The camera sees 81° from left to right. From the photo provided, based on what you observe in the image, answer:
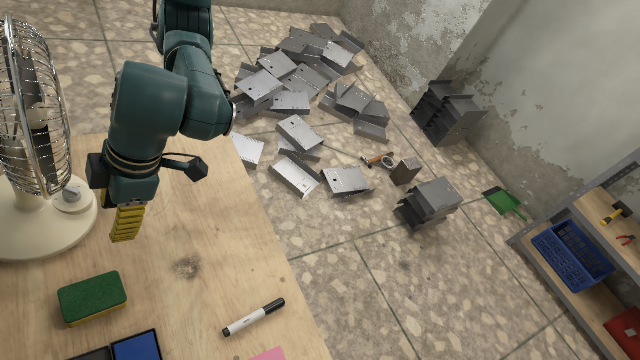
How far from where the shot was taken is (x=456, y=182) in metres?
2.789

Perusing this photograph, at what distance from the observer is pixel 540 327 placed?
7.214ft

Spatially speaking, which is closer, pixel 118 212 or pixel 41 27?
pixel 118 212

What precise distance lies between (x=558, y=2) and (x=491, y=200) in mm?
1392

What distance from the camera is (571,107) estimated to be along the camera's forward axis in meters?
2.504

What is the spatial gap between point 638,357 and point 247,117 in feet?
8.741

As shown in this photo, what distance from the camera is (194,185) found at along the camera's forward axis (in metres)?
0.893

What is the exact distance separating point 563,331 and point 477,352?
710 mm

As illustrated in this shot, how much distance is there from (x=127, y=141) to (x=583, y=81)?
2843 mm

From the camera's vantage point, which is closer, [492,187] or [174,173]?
[174,173]

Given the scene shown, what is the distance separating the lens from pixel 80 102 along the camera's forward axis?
203.9 cm

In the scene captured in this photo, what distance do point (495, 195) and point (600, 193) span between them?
65.6cm

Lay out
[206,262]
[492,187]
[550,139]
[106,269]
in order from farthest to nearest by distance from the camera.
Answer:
[492,187]
[550,139]
[206,262]
[106,269]

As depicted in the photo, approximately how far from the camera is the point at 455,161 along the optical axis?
2956 millimetres

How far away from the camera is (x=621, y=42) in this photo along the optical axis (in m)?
2.229

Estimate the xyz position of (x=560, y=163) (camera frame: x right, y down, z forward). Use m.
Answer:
(1.684, -0.116, 2.615)

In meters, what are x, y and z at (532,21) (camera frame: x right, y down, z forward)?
(1.491, -1.112, 2.621)

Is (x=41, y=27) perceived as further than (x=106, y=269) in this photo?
Yes

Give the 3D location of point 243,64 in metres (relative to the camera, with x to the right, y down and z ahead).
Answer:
(-0.553, -0.835, 2.701)

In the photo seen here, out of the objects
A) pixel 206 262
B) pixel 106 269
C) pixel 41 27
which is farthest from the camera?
pixel 41 27

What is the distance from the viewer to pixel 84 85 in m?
2.121

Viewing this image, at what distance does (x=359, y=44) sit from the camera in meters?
3.555

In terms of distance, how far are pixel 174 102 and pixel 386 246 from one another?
1911mm
